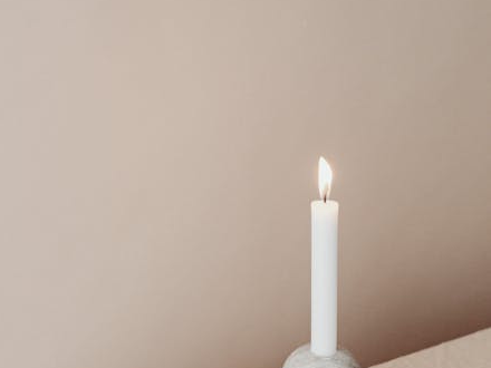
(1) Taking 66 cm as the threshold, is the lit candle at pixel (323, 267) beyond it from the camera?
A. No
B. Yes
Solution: B
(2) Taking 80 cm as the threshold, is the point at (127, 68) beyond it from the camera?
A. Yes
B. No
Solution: A
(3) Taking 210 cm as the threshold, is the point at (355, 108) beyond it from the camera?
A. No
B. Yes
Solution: A
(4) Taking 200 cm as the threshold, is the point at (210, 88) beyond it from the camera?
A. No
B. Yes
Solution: A
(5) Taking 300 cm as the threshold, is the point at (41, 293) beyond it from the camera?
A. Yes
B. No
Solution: B
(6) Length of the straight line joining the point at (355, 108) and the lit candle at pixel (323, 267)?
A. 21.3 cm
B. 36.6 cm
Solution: B
